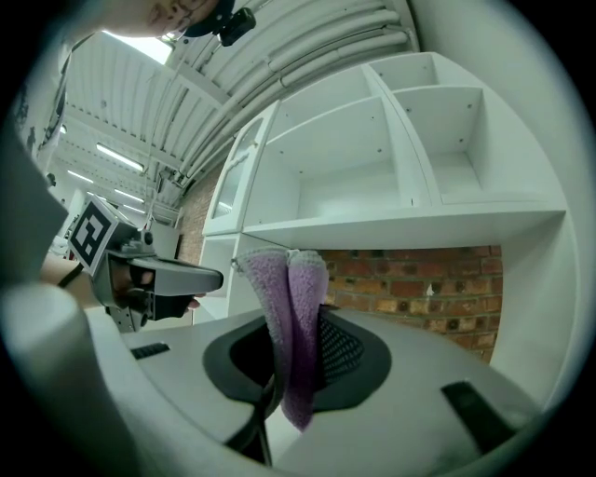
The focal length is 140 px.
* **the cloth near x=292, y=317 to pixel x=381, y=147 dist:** 52.8 cm
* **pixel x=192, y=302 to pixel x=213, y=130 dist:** 220.0 cm
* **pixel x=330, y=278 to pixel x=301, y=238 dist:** 25.6 cm
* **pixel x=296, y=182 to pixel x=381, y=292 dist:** 54.6 cm
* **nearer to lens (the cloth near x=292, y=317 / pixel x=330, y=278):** The cloth near x=292, y=317
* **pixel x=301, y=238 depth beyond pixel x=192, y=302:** 20.5 cm
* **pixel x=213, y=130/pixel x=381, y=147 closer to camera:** Pixel x=381, y=147
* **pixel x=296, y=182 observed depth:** 59.9 cm
